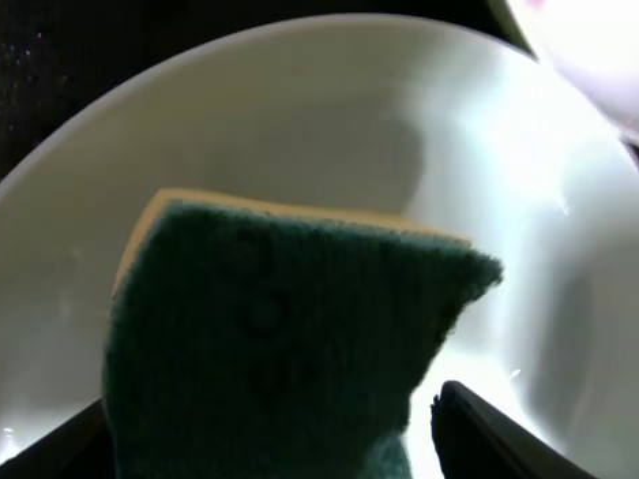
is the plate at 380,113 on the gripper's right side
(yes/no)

yes

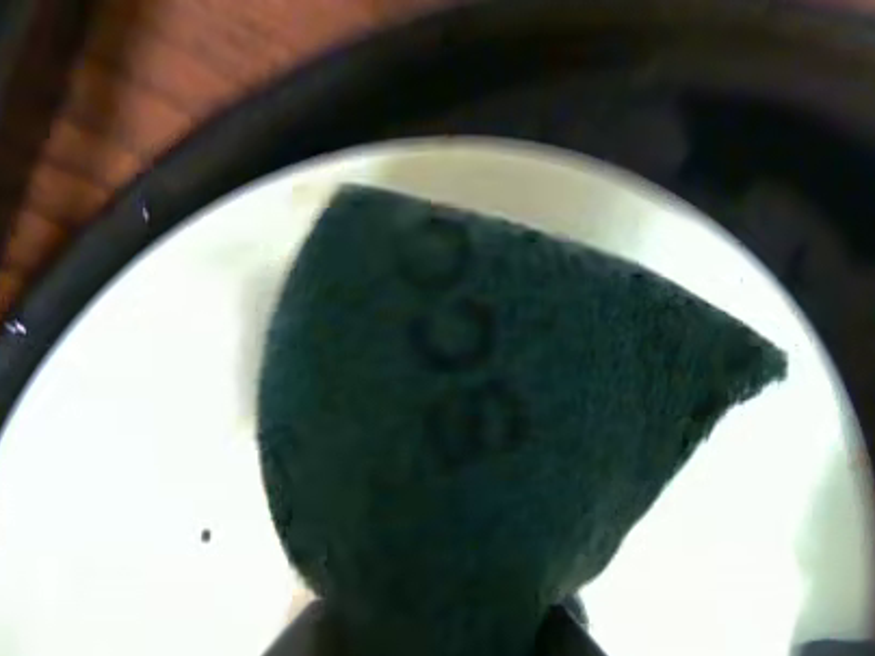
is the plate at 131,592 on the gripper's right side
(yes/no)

no

